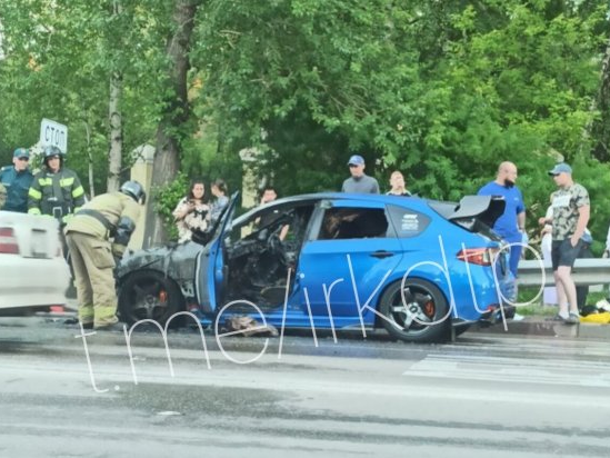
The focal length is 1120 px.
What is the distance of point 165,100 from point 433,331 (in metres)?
8.86

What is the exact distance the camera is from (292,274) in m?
11.1

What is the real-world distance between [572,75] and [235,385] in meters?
19.6

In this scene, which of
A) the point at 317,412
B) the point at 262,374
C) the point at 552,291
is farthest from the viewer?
the point at 552,291

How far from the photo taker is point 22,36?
21264 mm

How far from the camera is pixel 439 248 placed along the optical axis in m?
10.7

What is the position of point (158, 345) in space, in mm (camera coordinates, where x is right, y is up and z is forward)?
(-1317, -1043, 10085)

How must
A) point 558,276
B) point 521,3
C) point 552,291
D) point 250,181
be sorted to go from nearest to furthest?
point 558,276 < point 552,291 < point 250,181 < point 521,3

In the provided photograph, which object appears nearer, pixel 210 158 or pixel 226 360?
pixel 226 360

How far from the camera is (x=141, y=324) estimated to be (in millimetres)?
11525

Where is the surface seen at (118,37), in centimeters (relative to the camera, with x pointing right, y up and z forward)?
(-296, 304, 1780)

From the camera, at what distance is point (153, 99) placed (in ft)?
60.7

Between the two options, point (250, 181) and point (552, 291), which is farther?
point (250, 181)

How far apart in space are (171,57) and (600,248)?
293 inches

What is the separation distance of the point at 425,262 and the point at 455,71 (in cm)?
1256

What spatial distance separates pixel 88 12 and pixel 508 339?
9.55m

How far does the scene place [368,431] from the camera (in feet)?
20.1

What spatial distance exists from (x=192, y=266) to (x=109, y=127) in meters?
14.1

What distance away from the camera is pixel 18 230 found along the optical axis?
913cm

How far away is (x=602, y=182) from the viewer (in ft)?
59.4

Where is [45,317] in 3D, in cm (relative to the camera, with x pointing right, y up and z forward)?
(-296, -101, 1280)

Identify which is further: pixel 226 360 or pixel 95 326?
pixel 95 326

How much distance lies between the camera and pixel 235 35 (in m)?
17.6
